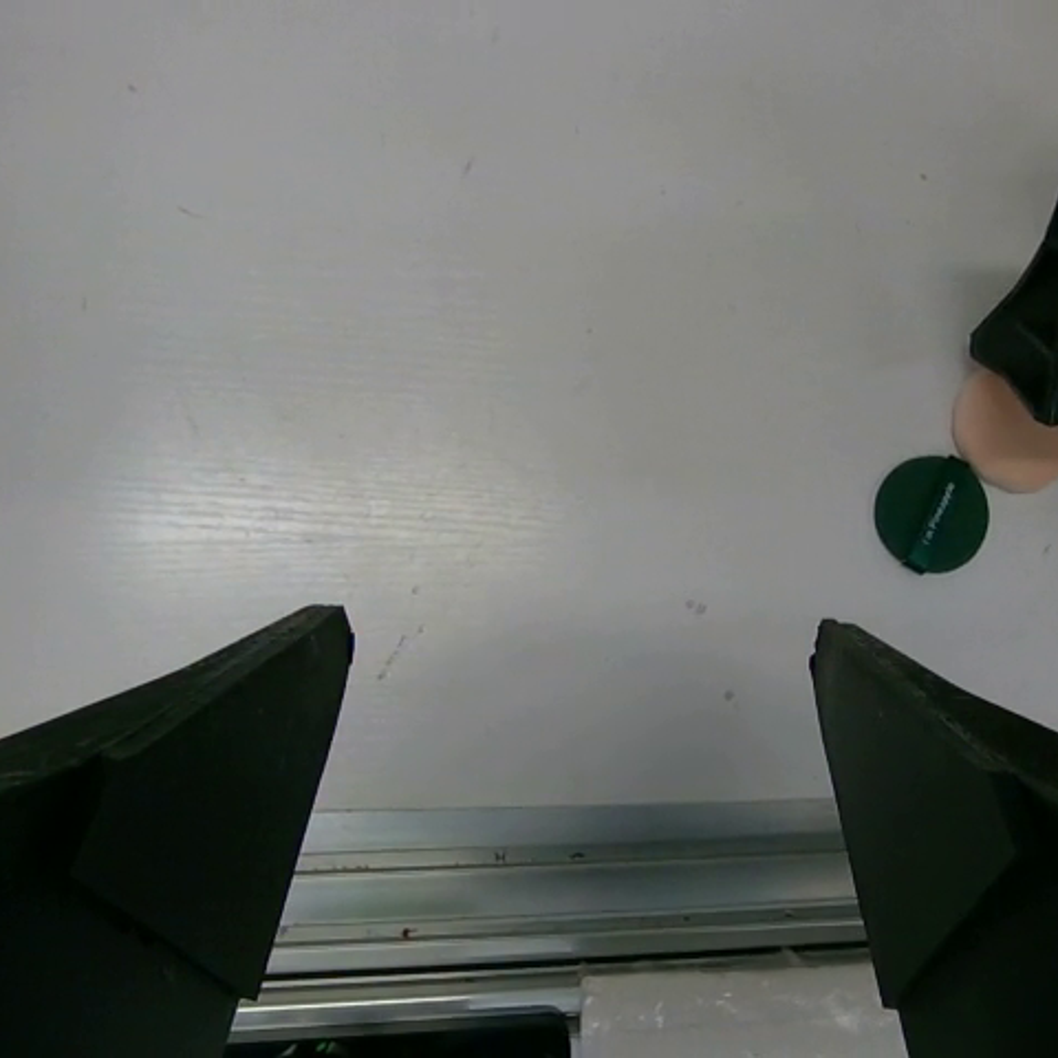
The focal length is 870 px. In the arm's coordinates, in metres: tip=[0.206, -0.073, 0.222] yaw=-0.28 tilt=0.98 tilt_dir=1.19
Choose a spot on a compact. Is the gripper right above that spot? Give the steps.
Compact: at (1015, 446)
Going straight down, the gripper lands at: (527, 623)
Error right in the image ≈ 0.216 m
Error up in the image ≈ 0.079 m
Image right, in the arm's axes = (cos(yaw), sin(yaw)) = (cos(-0.28), sin(-0.28)) = (0.961, -0.276)
Image up, in the arm's axes = (-sin(yaw), cos(yaw)) = (0.276, 0.961)
Move = error right · image right + error up · image up = 0.216 · (0.961, -0.276) + 0.079 · (0.276, 0.961) = (0.229, 0.016) m
Target = tip + move = (0.206, -0.073) + (0.229, 0.016) = (0.435, -0.057) m
Distance to move = √(0.229² + 0.016²) = 0.230 m
Lined up (within 0.02 m)? 0.230 ≥ 0.02, so no
